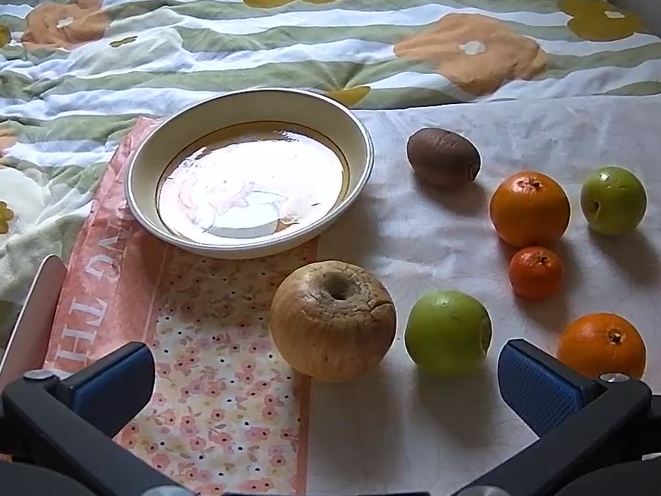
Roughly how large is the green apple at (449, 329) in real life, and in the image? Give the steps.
Physical span ≈ 5.0 cm
Endpoints: (438, 375), (459, 291)
Span in pixels = √((459 - 438)² + (375 - 291)²) = 87 px
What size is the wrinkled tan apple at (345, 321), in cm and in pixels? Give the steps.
Physical span ≈ 7.0 cm
Endpoints: (270, 321), (395, 321)
Span in pixels = 395 - 270 = 125 px
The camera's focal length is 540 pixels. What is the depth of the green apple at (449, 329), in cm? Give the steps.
Depth = focal length · physical span / span in pixels = 540 · 5.0 / 87 = 31.0 cm
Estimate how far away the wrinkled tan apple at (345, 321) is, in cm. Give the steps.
Depth = focal length · physical span / span in pixels = 540 · 7.0 / 125 = 30.2 cm
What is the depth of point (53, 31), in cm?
112.1
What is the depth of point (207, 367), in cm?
33.0
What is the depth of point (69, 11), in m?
1.167
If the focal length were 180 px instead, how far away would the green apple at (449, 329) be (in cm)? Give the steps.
Depth = focal length · physical span / span in pixels = 180 · 5.0 / 87 = 10.3 cm
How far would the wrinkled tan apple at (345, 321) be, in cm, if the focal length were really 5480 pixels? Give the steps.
Depth = focal length · physical span / span in pixels = 5480 · 7.0 / 125 = 306.9 cm
